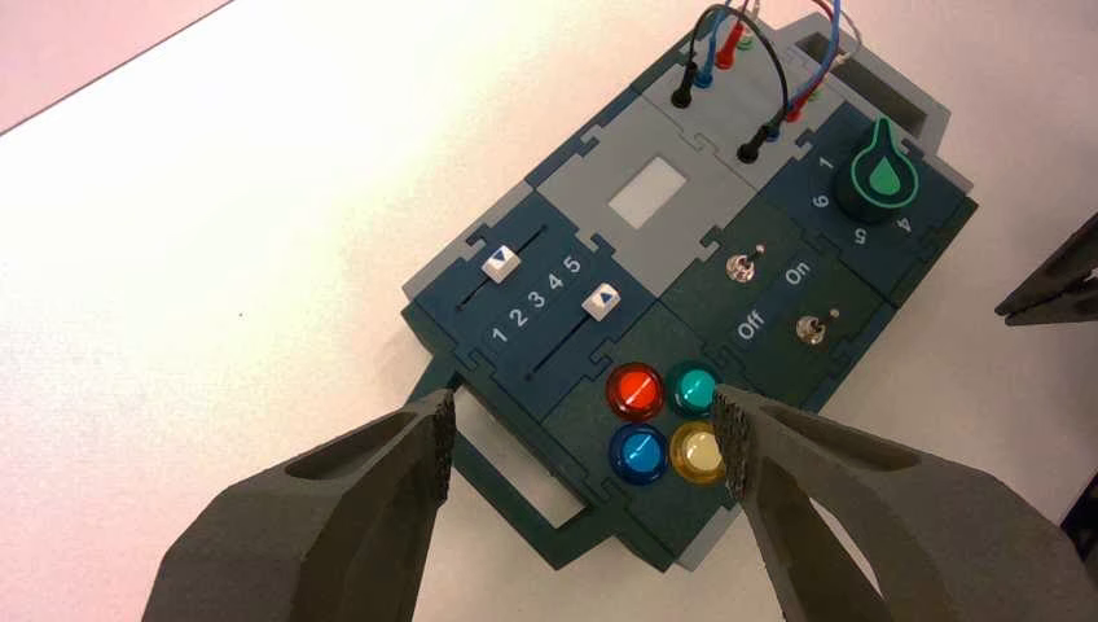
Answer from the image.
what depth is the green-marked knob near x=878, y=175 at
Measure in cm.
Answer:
approx. 34.3 centimeters
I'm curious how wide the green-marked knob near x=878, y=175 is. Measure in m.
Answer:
approx. 0.045 meters
